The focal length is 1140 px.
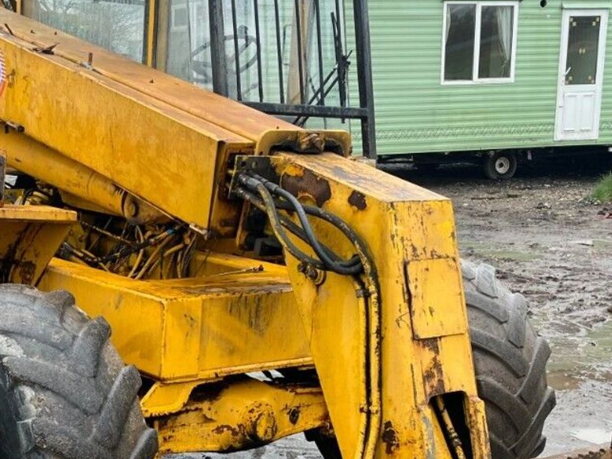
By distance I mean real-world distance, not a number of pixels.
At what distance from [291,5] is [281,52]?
0.20 metres

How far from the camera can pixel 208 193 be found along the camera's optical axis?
11.9 feet

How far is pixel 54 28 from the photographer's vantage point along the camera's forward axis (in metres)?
4.63

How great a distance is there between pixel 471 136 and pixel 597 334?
36.7 ft

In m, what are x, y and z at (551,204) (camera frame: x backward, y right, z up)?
(-17.41, 3.56, 0.33)

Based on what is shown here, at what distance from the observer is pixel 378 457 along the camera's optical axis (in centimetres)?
329

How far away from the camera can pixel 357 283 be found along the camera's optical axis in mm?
3325

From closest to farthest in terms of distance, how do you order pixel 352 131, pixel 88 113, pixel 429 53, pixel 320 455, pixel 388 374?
pixel 388 374
pixel 88 113
pixel 352 131
pixel 320 455
pixel 429 53

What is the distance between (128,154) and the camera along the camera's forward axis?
12.7ft

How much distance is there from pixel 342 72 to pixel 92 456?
83.3 inches

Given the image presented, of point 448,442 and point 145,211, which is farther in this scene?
point 145,211

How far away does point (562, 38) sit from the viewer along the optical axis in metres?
20.5

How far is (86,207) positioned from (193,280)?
0.65 metres

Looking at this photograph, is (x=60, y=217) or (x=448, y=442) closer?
(x=448, y=442)

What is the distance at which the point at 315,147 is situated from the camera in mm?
3796

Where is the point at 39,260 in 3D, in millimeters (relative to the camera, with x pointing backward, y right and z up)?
(-4475, -1067, -120)

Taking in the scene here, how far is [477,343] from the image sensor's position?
13.5 ft

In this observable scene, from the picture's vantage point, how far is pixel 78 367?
133 inches

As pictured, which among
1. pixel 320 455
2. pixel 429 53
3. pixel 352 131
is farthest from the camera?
pixel 429 53

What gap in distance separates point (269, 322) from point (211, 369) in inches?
10.9

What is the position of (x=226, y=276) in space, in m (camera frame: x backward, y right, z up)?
(-4.21, -0.30, -0.17)

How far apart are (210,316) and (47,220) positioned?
0.85 metres

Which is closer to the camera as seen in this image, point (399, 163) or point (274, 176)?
point (274, 176)
